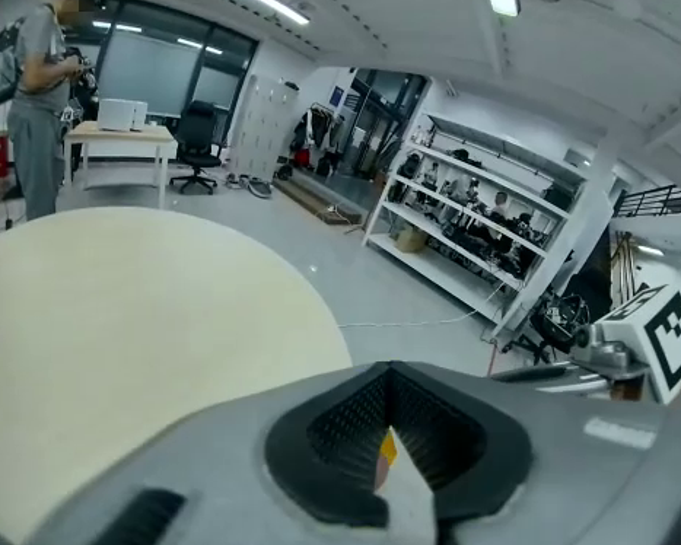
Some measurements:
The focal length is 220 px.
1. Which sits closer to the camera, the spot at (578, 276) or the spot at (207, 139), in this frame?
spot at (578, 276)
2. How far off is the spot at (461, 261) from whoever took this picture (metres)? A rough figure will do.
2.8
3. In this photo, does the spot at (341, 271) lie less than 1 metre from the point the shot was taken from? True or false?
false
